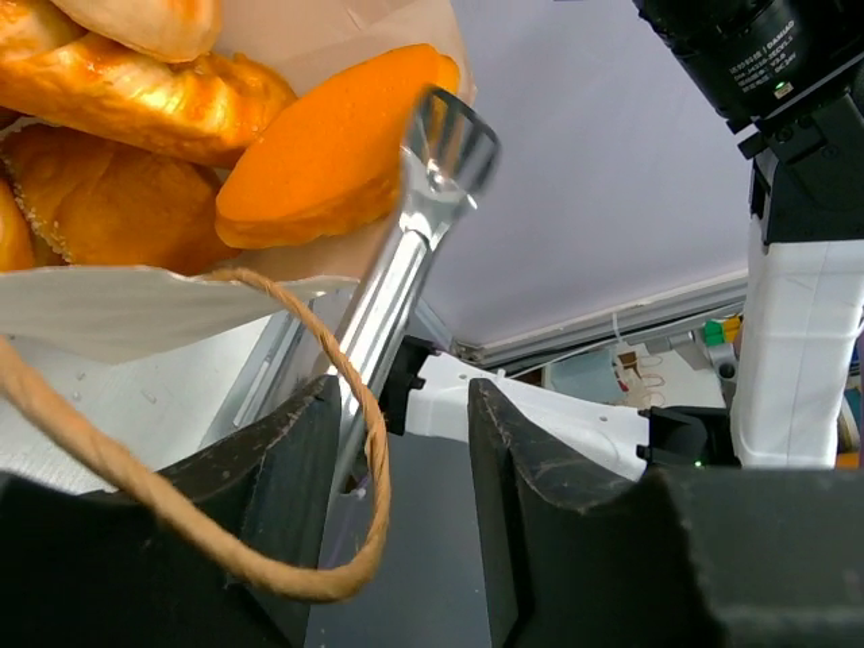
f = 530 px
Q1. Would the bun @ (x=110, y=203) be cut away before the middle if you cropped the photo bit by bit from its right side?
A1. No

Q2. To close the sideways distance to the bun @ (x=110, y=203), should the arm shift right or left as seen by the wrist camera?
A2. Left

